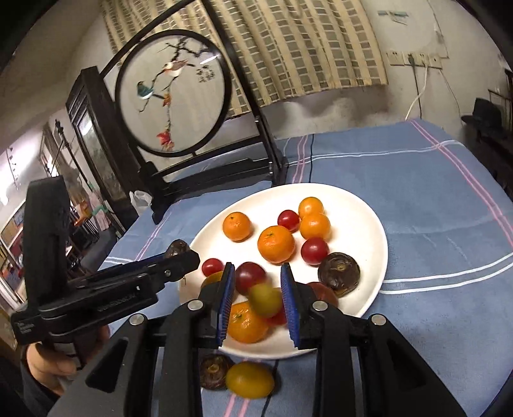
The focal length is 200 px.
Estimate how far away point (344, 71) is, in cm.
58.0
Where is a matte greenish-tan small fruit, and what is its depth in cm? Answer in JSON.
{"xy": [250, 379], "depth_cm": 12.0}
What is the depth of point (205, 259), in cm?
28.0
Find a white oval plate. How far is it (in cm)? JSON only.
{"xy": [357, 229], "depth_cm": 22.0}
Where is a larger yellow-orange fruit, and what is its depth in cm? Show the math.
Location: (276, 243)
Edge pixels: (263, 231), (289, 257)
Apparent span = sqrt((289 - 263)^2 + (257 - 231)^2) = 37 px
Physical span: about 4.3 cm
Depth = focal length * physical span / apparent span = 200 * 4.3 / 37 = 23.2 cm
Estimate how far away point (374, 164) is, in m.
0.331
